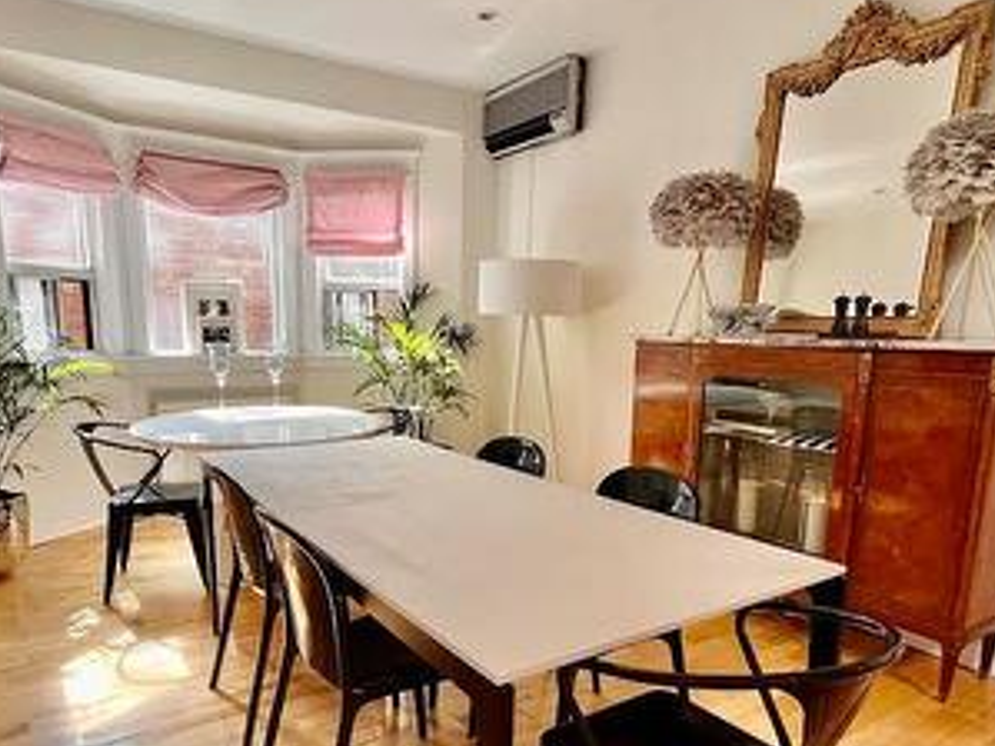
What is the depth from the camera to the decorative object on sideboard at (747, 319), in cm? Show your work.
Opposite edges: (708, 321), (776, 321)
Physical span parallel to the image plane ≈ 27.8 cm
Apparent span = 776 - 708 = 68 px
Focal length ≈ 710 px
Depth = focal length × physical span / apparent span = 710 × 27.8 / 68 = 290.3 cm
